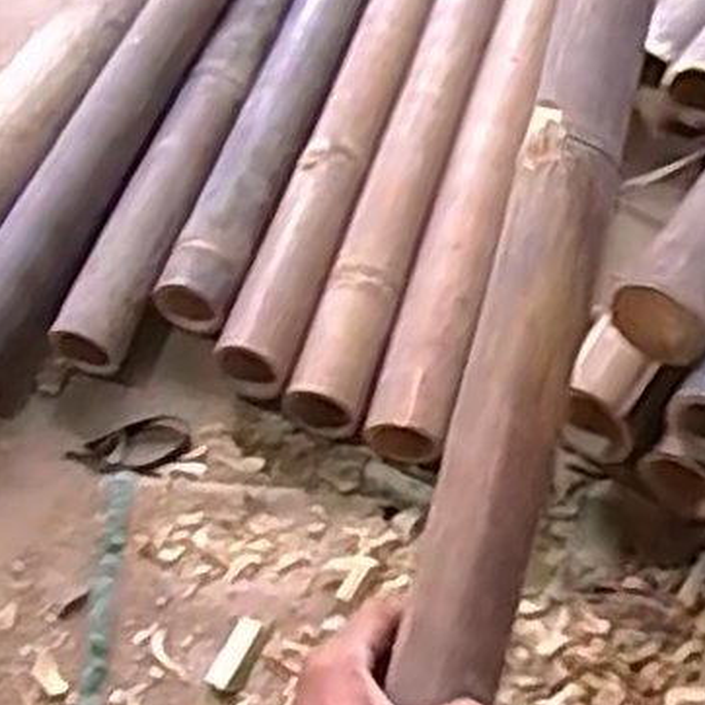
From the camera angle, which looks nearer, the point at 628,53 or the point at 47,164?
the point at 628,53

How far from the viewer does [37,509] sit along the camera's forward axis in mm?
807

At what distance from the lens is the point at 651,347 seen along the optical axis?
0.759 m

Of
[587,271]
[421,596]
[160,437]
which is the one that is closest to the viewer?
[421,596]

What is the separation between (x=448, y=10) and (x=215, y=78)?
0.216 meters

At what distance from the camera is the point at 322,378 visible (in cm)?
83.3

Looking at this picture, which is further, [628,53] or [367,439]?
[367,439]

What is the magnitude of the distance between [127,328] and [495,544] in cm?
35.4

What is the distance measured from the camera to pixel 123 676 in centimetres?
74.2

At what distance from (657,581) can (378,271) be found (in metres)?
0.281

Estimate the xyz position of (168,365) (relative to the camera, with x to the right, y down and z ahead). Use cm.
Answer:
(-13.1, 0.9, 88.1)

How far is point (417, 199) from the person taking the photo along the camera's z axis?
3.032 ft

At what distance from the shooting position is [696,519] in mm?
817

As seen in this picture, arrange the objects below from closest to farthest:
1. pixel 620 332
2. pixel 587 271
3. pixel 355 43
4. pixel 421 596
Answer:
pixel 421 596, pixel 587 271, pixel 620 332, pixel 355 43

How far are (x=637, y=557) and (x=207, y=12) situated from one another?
0.545 m

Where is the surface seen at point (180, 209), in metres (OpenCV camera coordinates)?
(-0.126, -0.105, 0.904)

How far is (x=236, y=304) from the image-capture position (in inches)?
33.85

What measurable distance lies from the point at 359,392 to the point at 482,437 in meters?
0.227

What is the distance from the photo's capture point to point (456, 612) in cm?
58.3

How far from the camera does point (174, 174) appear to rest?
0.924 meters

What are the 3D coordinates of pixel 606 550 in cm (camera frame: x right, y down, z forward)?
(16.3, 12.7, 80.4)

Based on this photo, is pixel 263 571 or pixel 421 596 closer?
pixel 421 596

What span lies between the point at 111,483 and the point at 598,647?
1.073 ft
